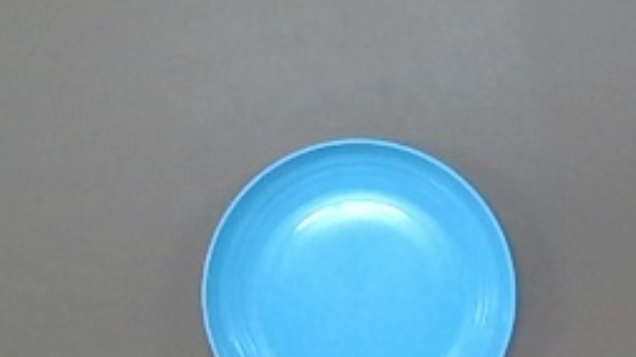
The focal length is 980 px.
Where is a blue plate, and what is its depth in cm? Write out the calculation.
Position in the image: (358, 297)
Endpoints: (202, 295), (516, 295)
Apparent span = 516 − 202 = 314 px
Real span ≈ 19.8 cm
Distance = focal length × real span ÷ apparent span = 980 × 19.8 ÷ 314 = 61.8 cm
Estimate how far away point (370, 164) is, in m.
0.617
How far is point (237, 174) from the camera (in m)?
0.631
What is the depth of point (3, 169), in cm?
63.6
